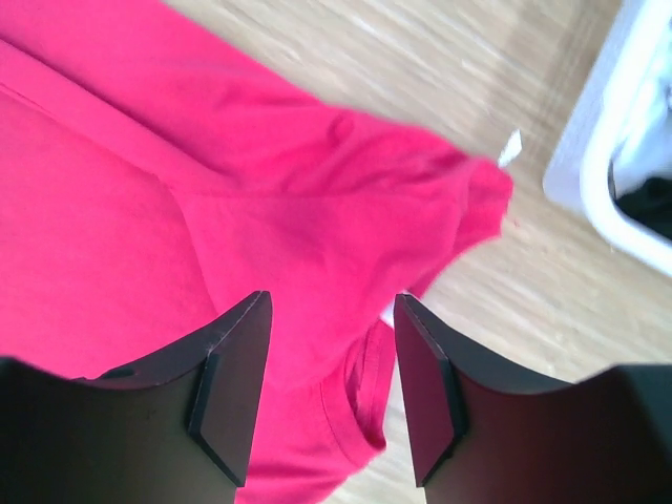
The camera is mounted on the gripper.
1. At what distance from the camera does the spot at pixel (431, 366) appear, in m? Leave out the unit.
0.090
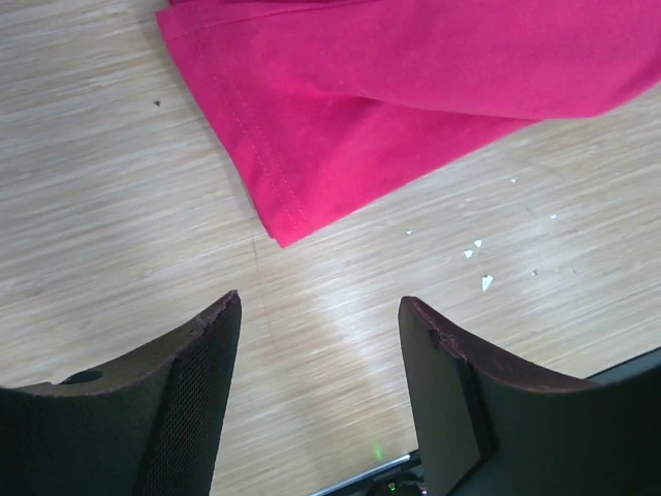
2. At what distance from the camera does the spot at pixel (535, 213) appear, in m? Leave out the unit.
0.304
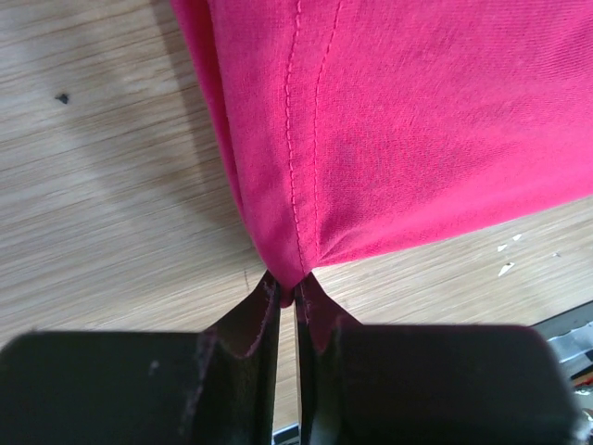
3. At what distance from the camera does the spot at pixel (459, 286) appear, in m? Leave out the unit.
0.248
